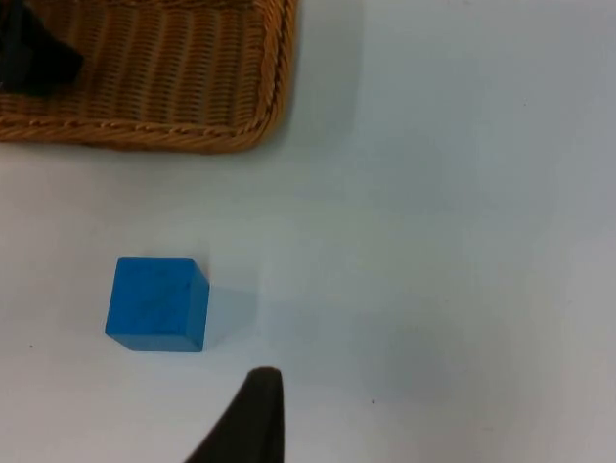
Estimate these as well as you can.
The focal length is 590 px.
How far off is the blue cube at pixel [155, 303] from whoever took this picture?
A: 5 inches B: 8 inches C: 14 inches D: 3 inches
C

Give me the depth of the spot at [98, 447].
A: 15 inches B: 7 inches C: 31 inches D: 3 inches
A

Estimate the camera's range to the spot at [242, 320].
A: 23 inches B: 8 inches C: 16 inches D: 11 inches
C

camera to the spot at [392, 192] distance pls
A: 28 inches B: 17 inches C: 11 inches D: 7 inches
B

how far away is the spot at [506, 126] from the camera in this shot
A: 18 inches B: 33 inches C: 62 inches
A

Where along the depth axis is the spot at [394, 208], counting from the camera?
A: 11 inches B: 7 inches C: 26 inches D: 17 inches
D

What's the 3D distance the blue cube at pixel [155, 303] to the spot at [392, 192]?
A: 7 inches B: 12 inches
A

